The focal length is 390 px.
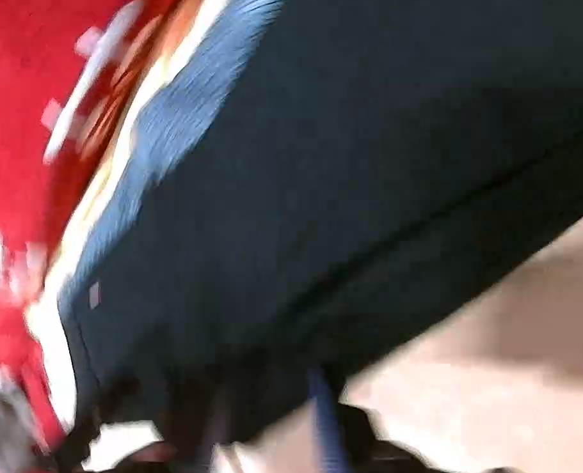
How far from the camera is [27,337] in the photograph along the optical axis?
68.3 centimetres

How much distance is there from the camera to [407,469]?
0.07m

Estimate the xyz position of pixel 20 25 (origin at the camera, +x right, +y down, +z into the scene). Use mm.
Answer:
(-157, -132, 171)

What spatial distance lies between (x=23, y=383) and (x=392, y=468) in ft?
4.56

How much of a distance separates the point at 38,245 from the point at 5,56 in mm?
233

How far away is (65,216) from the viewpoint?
13.43 inches

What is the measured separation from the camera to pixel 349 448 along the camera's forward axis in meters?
0.08

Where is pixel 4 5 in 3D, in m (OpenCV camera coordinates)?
(-0.160, -0.140, 0.155)

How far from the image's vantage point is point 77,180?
304 mm

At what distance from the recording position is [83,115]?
24.7 centimetres

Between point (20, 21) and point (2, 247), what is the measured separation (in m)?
0.28

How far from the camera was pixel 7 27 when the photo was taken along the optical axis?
169mm

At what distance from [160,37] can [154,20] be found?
1.4 cm

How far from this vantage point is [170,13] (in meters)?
0.20

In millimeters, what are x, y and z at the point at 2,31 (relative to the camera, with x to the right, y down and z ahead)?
(-171, -132, 169)

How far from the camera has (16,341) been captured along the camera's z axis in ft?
2.25

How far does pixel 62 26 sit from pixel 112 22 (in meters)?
0.03
